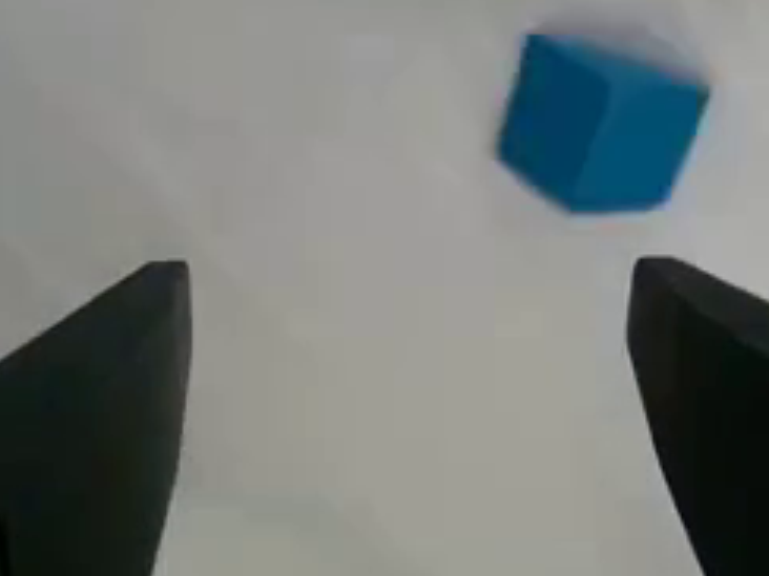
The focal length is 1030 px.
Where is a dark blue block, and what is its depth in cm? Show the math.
Pixel: (606, 111)
Edges: (511, 101), (681, 161)
Size in pixels = √((681 − 511)² + (161 − 101)²) = 180 px
Real size ≈ 3.9 cm
Depth = focal length × real size / size in pixels = 1030 × 3.9 / 180 = 22.3 cm
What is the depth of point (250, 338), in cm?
28.3
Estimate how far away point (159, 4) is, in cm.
25.2
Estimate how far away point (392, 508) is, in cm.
29.3
